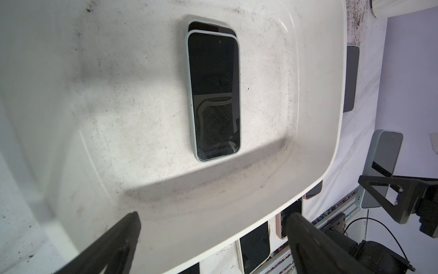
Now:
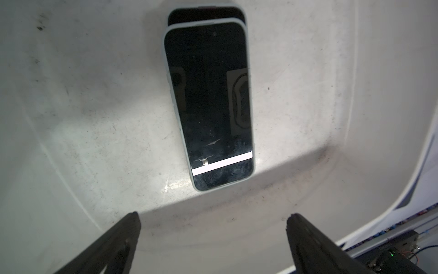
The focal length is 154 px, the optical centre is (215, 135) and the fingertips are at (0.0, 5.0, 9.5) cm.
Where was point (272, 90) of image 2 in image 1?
[251, 90]
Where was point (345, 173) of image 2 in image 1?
[298, 155]
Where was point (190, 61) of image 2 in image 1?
[202, 58]
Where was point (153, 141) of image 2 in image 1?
[163, 117]
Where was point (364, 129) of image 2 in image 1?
[307, 123]
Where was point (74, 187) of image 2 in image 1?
[90, 149]
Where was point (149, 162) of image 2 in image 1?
[158, 135]
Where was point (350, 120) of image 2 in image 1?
[298, 118]
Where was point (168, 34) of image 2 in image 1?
[191, 35]
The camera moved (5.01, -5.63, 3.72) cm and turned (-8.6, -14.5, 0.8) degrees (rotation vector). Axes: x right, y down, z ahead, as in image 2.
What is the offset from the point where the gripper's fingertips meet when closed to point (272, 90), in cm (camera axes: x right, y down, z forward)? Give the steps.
In image 1: (251, 90)
Lens distortion: small
With the camera's turn undone = (251, 90) rotated by (8.6, 14.5, -0.8) degrees = (299, 56)
Shift in y = 56 - 90 = -34 px
Pixels from centre = 56 - 135 = -79 px
Depth = (focal length × move down - pixels from centre × move ahead) / shift = (154 × (-5.63) - (-79) × 3.72) / (-34) = (-867.02 - (-293.88)) / (-34) = -573.14 / (-34) = 16.9 cm
Right of the camera ≈ 6.3 cm
Down from the camera ≈ -4.6 cm
From the fingertips = (right, down, depth) - fingertips = (6.3, -4.6, 16.9) - (0.0, 5.0, 9.5) = (6.3, -9.6, 7.4) cm
Between the fingers? no
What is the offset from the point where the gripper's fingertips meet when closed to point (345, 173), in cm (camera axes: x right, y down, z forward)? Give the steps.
In image 1: (298, 155)
Lens distortion: small
With the camera's turn undone = (298, 155) rotated by (8.6, 14.5, -0.8) degrees = (357, 132)
Shift in y = 132 - 173 = -41 px
Pixels from centre = 132 - 135 = -3 px
Depth = (focal length × move down - pixels from centre × move ahead) / shift = (154 × (-5.63) - (-3) × 3.72) / (-41) = (-867.02 - (-11.16)) / (-41) = -855.86 / (-41) = 20.9 cm
Right of the camera ≈ 17.7 cm
Down from the camera ≈ 4.9 cm
From the fingertips = (right, down, depth) - fingertips = (17.7, 4.9, 20.9) - (0.0, 5.0, 9.5) = (17.7, -0.1, 11.4) cm
Between the fingers? no
